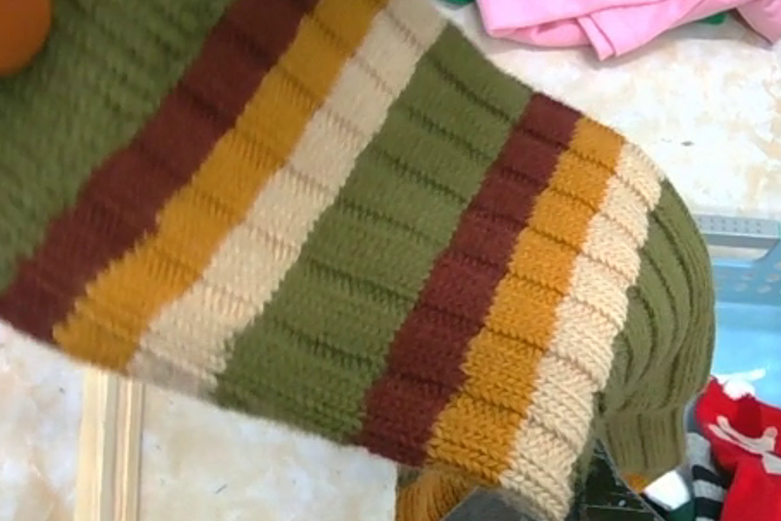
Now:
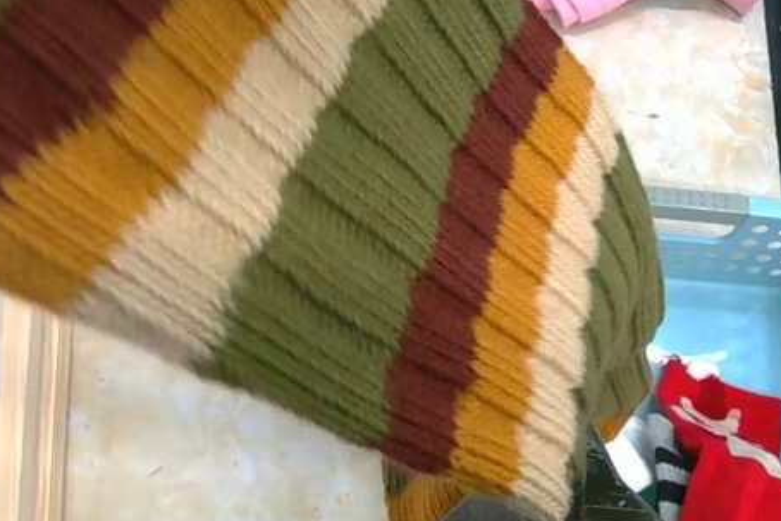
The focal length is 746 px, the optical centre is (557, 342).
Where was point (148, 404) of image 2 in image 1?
[214, 426]
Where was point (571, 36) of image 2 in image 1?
[607, 70]
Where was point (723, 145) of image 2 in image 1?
[756, 169]
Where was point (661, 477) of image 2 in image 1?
[698, 494]
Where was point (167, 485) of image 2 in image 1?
[232, 502]
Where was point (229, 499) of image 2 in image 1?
[289, 515]
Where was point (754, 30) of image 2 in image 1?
out of view
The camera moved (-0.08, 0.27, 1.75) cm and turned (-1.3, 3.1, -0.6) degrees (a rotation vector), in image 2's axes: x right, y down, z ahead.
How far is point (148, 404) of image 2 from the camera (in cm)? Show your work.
In image 1: (214, 426)
Lens distortion: small
Corrected for the turn = (214, 426) rotated by (1.3, -3.1, 0.6) degrees = (164, 407)
Parallax in x = 164 - 148 = 16 px
Pixels from centre = 164 - 557 = -393 px
Depth = (focal length * move right - pixels from centre * move ahead) / parallax = (746 * (-0.08) - (-393) * 1.75) / 16 = (-59.68 - (-687.75)) / 16 = 628.07 / 16 = 39.3 cm
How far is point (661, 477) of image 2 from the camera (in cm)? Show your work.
In image 1: (698, 494)
Lens distortion: small
Corrected for the turn = (698, 494) rotated by (1.3, -3.1, 0.6) degrees = (655, 476)
Parallax in x = 655 - 661 = -6 px, too small to triangulate
Depth by eye ≈ 35.0 cm
